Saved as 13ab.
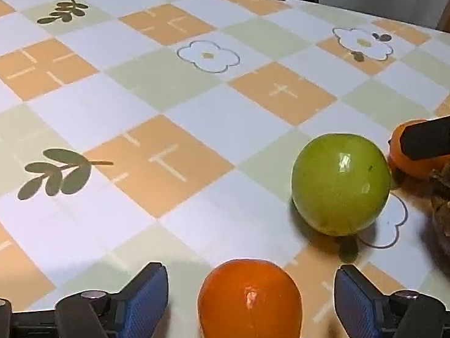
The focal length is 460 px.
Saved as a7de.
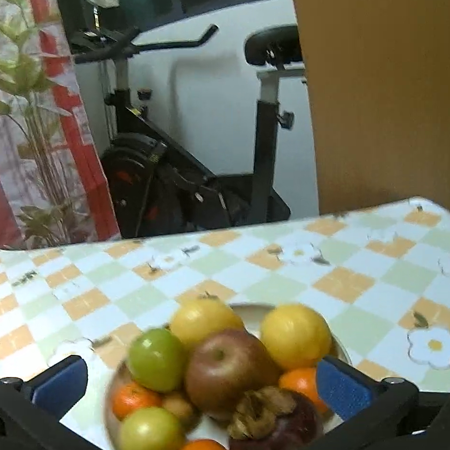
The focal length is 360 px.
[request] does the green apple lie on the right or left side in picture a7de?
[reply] Left
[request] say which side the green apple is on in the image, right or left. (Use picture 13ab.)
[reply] Right
